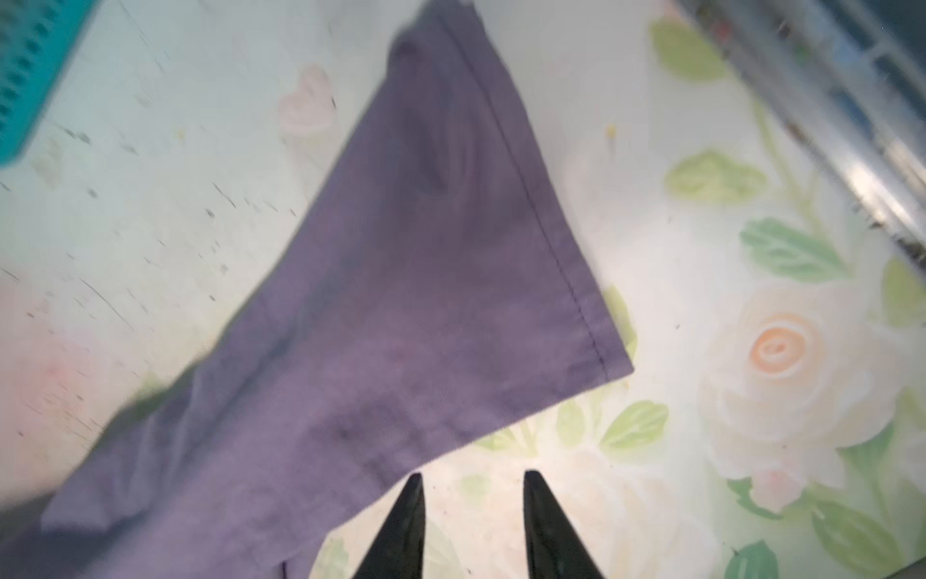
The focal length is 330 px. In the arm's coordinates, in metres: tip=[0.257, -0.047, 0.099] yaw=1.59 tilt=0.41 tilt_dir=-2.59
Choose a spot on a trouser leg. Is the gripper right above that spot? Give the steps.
Trouser leg: pixel (375, 326)
Going straight down, the gripper lands at: (501, 374)
Error right in the picture ≈ -0.076 m
Error up in the picture ≈ 0.024 m
Picture right, in the arm's axes = (cos(yaw), sin(yaw)) = (cos(1.59), sin(1.59)) = (-0.019, 1.000)
Picture up, in the arm's axes = (-sin(yaw), cos(yaw)) = (-1.000, -0.019)
Move = error right * picture right + error up * picture up = -0.076 * (-0.019, 1.000) + 0.024 * (-1.000, -0.019) = (-0.023, -0.076) m
Target = tip + move = (0.257, -0.047) + (-0.023, -0.076) = (0.234, -0.123) m
Distance to move = sqrt((-0.023)^2 + (-0.076)^2) = 0.079 m
Lined up (within 0.02 m)? 0.079 >= 0.02, so no
